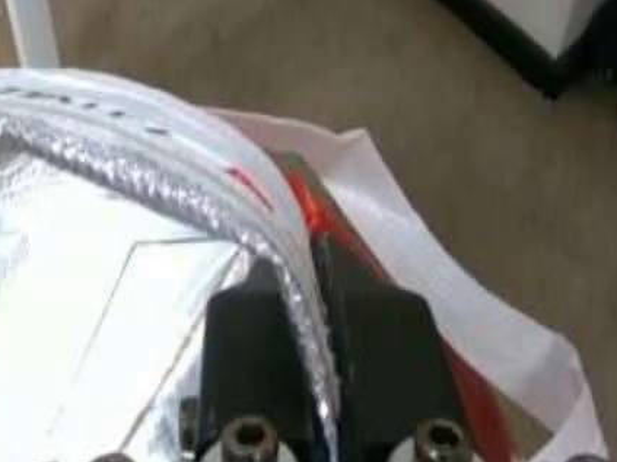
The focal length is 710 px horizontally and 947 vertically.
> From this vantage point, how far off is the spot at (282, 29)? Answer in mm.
1154 mm
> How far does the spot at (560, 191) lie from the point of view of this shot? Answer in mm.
1014 mm
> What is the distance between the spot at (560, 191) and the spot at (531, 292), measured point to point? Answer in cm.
14.0 cm
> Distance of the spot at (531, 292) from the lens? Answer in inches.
36.9 in
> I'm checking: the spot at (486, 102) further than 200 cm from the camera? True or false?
false
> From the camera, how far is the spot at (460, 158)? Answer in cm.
103.7 cm
